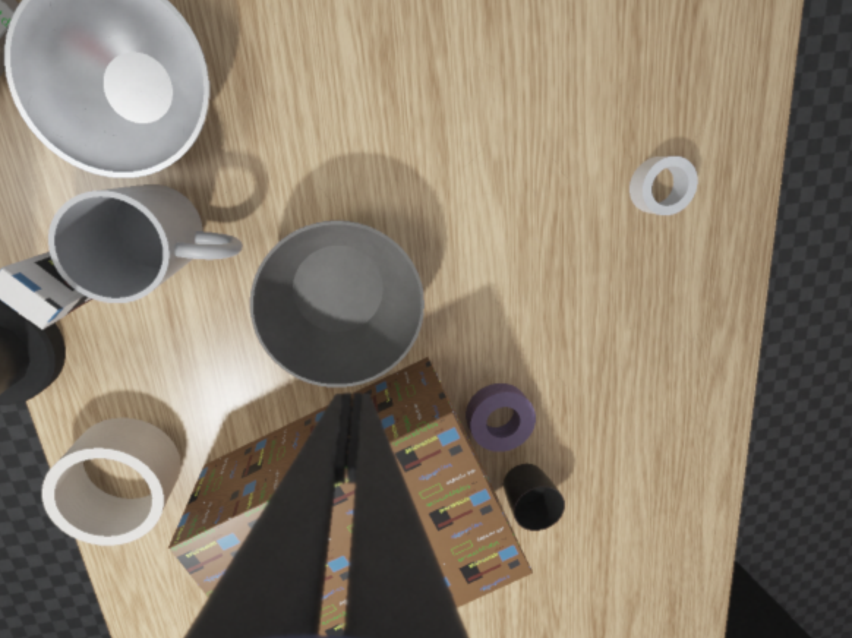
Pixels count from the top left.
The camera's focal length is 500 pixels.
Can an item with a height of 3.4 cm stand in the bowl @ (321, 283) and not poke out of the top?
Yes
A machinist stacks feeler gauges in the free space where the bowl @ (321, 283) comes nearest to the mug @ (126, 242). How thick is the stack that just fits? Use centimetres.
1.7
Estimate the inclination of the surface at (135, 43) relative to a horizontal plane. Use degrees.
37
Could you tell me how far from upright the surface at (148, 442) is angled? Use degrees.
0
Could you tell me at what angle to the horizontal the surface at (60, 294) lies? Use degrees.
90
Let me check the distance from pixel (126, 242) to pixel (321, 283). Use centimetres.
15.6
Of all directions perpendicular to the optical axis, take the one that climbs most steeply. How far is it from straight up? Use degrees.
69
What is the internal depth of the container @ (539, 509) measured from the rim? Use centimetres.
3.5
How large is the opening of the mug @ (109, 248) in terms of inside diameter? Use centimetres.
6.5
